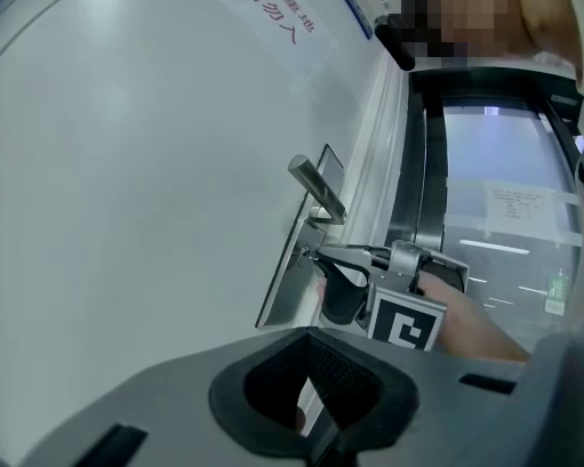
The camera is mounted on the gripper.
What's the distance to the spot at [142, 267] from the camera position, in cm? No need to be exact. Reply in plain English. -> The spot at [142, 267] has a depth from the camera of 13 cm.
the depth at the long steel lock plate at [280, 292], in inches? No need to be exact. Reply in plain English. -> In this image, the depth of the long steel lock plate at [280, 292] is roughly 10 in.
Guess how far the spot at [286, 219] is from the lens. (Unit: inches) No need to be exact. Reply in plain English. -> From the lens, the spot at [286, 219] is about 10 in away.
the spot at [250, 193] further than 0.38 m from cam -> No
